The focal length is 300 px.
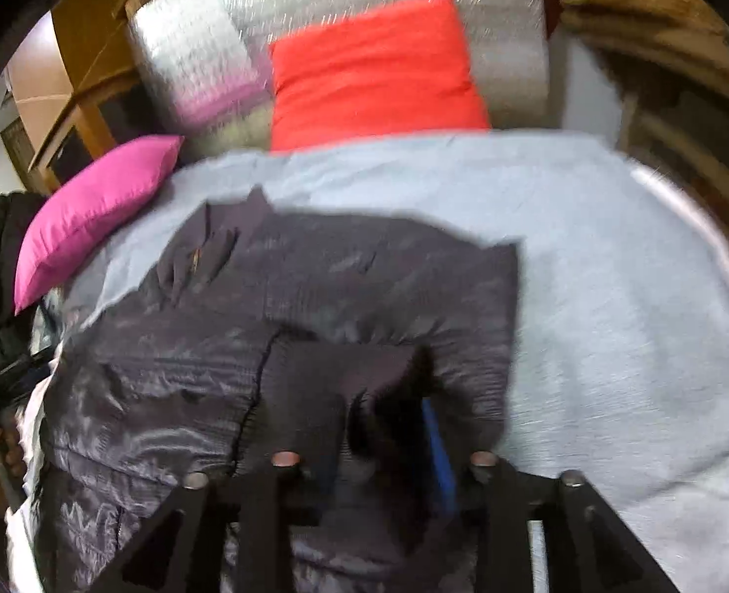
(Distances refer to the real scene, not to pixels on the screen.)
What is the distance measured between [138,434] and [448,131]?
521mm

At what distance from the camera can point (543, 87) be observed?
0.48m

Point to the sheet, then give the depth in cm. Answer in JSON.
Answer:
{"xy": [622, 294], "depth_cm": 14.6}

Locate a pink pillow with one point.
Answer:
(94, 210)

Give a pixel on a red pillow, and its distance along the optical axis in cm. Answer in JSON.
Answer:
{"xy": [375, 67], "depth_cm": 42.3}

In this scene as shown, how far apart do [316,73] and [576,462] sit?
64.9 centimetres

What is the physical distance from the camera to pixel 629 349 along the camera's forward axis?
124 millimetres

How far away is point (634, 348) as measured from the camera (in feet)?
0.40

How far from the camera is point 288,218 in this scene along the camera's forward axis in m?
0.27

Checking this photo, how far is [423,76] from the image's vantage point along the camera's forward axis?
0.41 metres

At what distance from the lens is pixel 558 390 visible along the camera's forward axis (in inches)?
5.00

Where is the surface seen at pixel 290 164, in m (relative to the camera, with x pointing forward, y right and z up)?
(0.389, -0.104, 0.185)

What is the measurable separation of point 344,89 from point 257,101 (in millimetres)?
346

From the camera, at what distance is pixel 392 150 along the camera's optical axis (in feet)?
1.13

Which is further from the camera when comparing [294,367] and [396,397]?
[294,367]

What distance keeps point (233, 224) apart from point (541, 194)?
30.8cm

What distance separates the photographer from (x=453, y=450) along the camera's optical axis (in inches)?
2.88

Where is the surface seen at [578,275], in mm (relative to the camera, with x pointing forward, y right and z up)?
(166, 142, 17)

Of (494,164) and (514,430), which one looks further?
(494,164)

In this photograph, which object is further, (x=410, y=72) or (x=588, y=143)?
(x=410, y=72)
